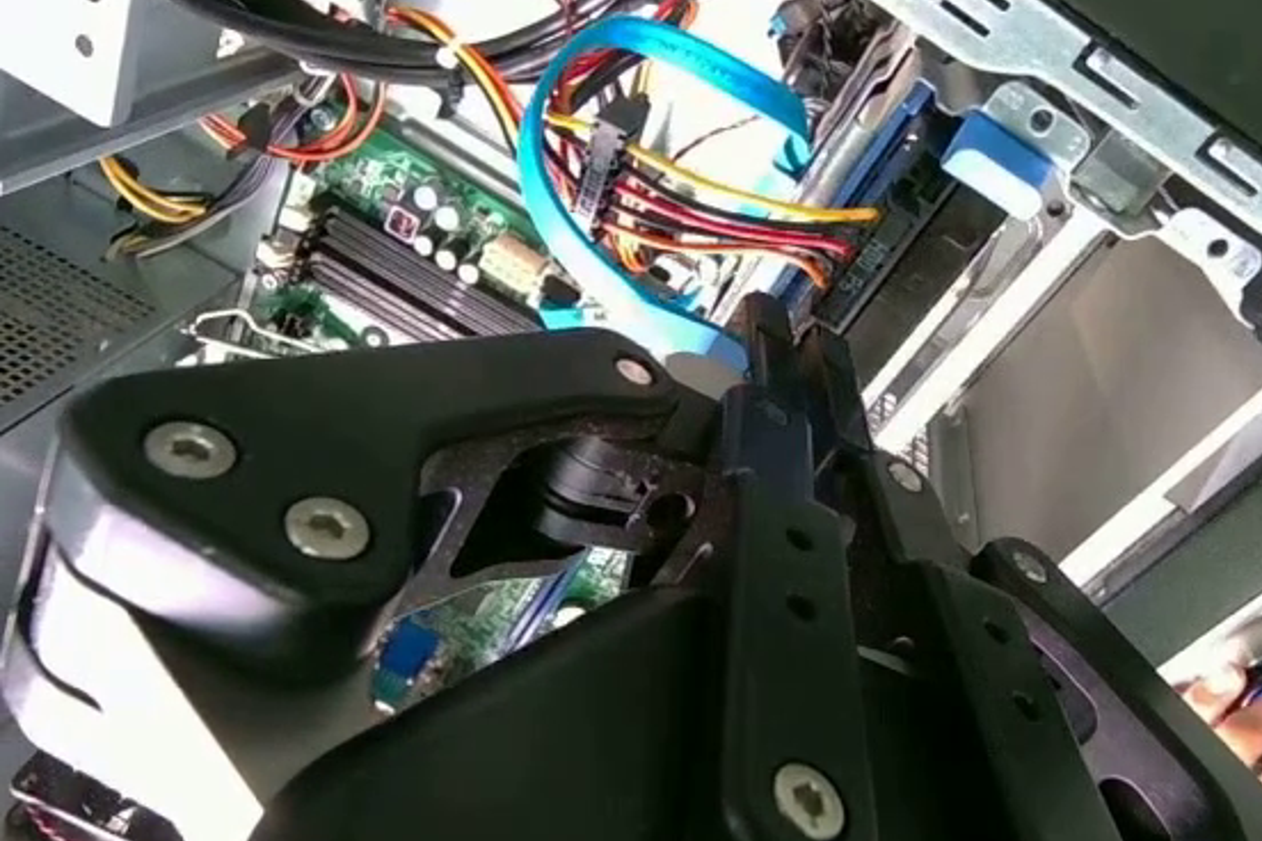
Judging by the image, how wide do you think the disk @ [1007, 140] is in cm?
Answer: Roughly 1cm
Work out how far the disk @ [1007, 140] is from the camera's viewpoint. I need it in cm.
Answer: Roughly 15cm
